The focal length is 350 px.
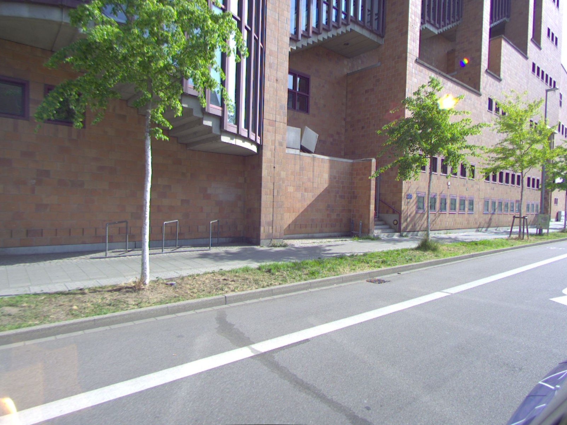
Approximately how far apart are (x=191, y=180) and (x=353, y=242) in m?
6.39

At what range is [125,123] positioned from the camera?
9480mm

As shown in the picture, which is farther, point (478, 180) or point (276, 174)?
point (478, 180)

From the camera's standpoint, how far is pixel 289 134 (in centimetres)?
1340

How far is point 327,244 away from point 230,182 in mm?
4000

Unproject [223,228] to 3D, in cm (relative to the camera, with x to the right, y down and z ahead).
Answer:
(-201, 51, 1166)

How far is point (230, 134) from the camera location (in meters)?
9.40

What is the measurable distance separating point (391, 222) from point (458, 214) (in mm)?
5767

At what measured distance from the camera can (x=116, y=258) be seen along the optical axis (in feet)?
26.7

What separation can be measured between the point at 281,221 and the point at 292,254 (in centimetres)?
225

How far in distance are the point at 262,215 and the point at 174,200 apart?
2793mm

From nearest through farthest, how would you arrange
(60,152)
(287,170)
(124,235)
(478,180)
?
1. (60,152)
2. (124,235)
3. (287,170)
4. (478,180)

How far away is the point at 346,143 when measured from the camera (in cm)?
1945

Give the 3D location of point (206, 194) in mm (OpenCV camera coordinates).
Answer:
(-2494, -564, 11177)

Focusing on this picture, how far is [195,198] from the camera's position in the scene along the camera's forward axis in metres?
10.9

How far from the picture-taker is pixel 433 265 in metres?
10.1

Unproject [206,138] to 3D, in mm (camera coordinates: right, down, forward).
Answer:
(-2142, -1992, 9705)

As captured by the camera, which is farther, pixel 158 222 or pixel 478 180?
pixel 478 180

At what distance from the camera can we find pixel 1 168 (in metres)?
7.74

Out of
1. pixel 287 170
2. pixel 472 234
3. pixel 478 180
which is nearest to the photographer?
pixel 287 170

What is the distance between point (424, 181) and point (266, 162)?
10.1 m

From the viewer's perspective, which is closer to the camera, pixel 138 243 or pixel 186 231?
pixel 138 243

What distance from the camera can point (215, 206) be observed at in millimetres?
11428
